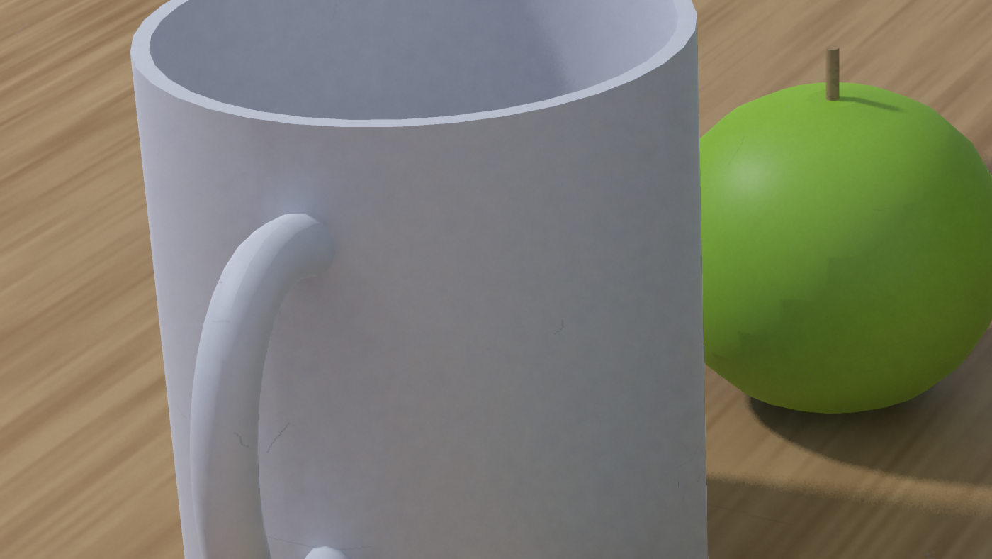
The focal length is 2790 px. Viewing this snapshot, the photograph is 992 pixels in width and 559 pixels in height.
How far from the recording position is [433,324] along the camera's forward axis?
42.5 centimetres

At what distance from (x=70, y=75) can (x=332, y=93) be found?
0.260 m

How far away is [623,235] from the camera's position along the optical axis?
433mm

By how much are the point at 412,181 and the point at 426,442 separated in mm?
44

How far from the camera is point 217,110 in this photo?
42.2 centimetres

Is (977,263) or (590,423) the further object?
(977,263)

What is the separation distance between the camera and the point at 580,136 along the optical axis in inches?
16.57

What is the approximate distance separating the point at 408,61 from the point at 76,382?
11.7 centimetres

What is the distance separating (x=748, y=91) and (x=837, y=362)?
20.4 cm

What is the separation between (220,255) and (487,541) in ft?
0.203

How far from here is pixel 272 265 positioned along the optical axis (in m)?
0.405

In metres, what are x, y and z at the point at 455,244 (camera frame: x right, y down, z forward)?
(-0.006, -0.005, 0.420)

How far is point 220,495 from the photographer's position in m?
0.401

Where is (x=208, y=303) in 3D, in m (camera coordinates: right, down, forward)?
(-0.045, 0.004, 0.440)

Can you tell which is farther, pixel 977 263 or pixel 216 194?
pixel 977 263

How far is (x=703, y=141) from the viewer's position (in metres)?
0.535

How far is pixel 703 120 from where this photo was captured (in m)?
0.692

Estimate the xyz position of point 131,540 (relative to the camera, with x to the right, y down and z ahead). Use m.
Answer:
(-0.067, 0.048, 0.511)

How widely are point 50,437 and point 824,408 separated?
0.152 meters

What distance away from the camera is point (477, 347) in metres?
0.427

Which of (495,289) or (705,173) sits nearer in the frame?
(495,289)
